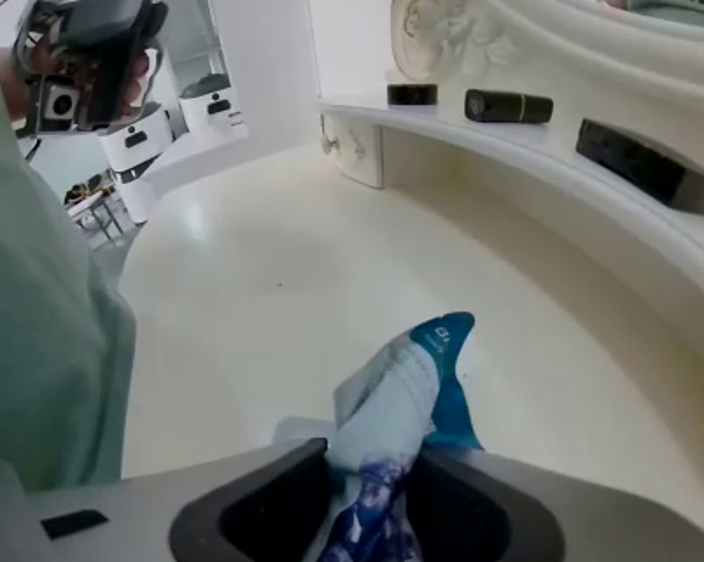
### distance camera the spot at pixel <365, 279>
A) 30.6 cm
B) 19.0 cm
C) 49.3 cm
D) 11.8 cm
B

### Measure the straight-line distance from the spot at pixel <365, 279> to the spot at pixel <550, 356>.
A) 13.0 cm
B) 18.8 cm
A

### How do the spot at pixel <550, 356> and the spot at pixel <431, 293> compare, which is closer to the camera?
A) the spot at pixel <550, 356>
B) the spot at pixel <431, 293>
A

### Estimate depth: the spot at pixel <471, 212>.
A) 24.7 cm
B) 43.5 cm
A

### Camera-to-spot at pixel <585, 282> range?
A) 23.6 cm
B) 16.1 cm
B

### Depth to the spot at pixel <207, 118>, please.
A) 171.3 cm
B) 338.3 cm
A

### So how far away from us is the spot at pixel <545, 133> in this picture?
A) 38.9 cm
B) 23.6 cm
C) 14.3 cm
C

